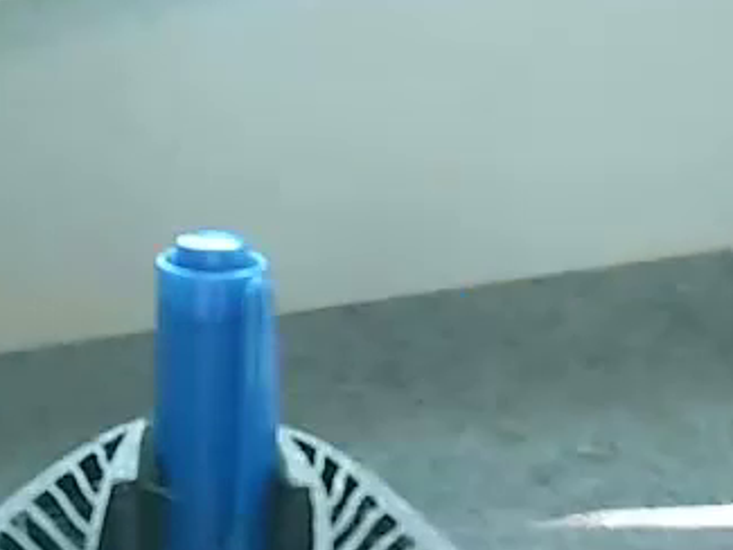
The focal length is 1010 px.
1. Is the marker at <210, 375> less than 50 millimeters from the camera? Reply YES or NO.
NO
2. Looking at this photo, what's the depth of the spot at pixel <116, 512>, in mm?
Looks like 116 millimeters.
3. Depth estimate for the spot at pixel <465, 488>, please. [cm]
Maybe 46.4 centimeters.
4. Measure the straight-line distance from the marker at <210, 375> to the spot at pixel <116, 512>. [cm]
It comes to 2.0 centimeters.
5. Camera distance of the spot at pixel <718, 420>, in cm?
44.4 centimeters from the camera.
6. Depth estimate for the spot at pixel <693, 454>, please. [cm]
Roughly 43.6 centimeters from the viewpoint.
